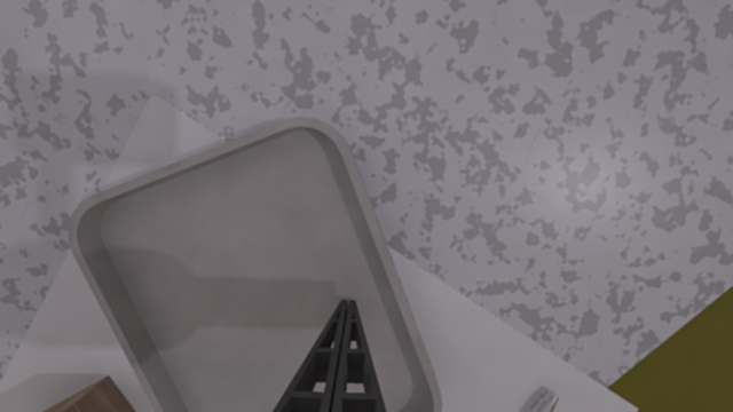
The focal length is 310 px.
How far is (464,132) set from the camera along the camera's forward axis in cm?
16.7

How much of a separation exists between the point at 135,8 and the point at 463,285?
23.0cm

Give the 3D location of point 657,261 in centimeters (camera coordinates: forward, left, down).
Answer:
(17.5, -16.4, 3.1)

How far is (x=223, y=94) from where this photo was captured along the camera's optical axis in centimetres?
16.7

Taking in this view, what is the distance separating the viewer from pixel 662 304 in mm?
179

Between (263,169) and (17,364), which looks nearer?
(263,169)

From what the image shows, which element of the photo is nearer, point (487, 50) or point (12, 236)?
point (487, 50)

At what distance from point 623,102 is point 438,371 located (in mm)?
180

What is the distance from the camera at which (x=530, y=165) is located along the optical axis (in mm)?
169

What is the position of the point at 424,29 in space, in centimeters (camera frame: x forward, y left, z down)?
(16.0, -3.0, -9.1)

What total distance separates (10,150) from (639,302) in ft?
1.20

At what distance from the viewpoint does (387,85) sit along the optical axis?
0.16m

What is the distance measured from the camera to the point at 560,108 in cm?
16.4

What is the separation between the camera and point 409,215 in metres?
0.17

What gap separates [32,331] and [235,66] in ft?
0.66

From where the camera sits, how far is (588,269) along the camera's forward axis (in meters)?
0.18

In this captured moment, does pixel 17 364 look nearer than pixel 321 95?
No
